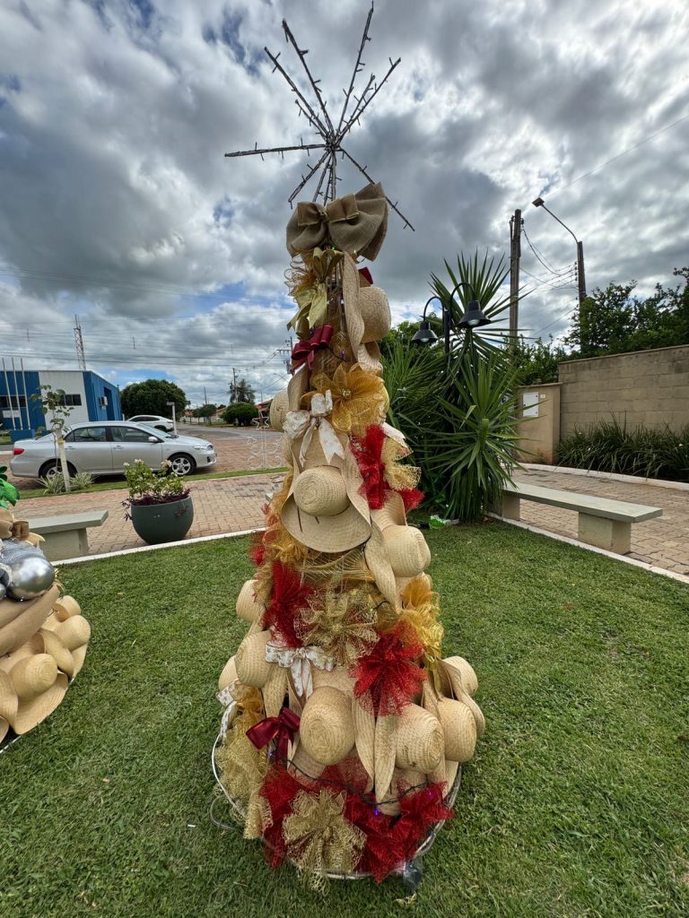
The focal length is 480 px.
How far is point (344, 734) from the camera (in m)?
1.469
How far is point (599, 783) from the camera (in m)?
1.907
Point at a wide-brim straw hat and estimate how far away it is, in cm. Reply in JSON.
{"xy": [330, 500], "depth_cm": 140.6}
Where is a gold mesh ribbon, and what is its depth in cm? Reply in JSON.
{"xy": [321, 837], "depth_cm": 153.0}
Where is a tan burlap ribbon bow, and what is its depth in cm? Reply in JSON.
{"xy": [342, 223], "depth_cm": 148.2}
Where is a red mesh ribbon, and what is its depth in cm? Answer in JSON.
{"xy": [278, 809], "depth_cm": 157.2}
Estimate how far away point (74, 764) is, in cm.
206.3
